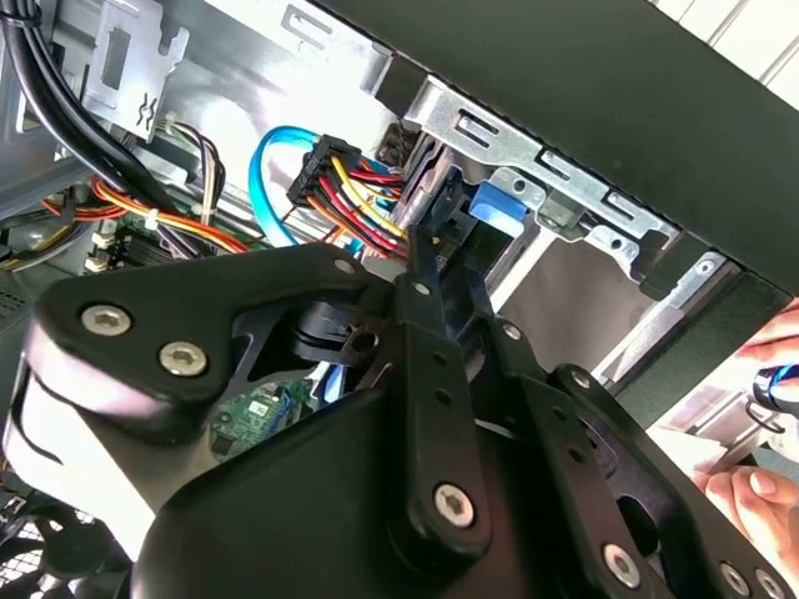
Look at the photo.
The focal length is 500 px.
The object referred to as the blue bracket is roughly 16 mm long.
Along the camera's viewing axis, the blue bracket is 142 mm out.
